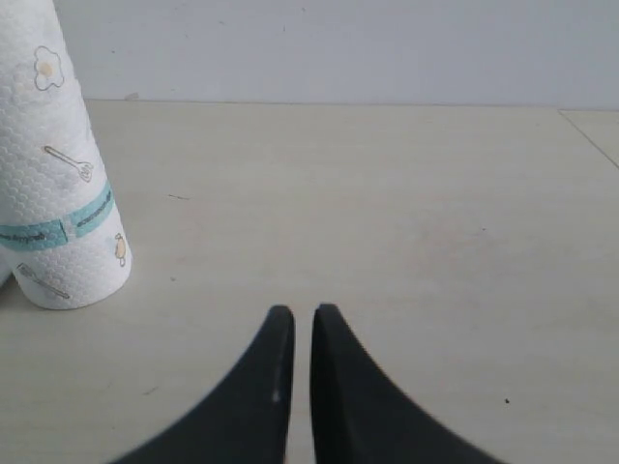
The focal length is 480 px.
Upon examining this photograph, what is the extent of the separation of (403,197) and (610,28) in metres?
0.39

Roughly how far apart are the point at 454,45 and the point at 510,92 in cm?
11.1

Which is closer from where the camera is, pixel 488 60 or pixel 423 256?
pixel 423 256

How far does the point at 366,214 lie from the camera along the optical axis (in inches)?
17.92

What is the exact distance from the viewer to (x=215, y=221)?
1.442 feet

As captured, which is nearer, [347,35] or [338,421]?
[338,421]

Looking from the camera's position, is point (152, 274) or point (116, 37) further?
point (116, 37)

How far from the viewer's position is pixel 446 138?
1.956ft

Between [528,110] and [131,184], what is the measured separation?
537 mm

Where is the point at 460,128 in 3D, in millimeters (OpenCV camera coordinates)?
(198, -109, 622)

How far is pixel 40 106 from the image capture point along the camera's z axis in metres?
0.28

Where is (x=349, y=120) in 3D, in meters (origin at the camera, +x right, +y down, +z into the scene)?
(0.056, -0.122, 0.637)

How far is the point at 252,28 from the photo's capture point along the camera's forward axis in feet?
2.01

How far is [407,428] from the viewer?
2.66 inches

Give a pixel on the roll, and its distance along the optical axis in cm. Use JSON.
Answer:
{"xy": [58, 193], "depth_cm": 30.4}

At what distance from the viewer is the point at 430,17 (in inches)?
23.75

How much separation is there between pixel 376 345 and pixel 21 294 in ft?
0.87

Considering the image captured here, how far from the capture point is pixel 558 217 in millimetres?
460
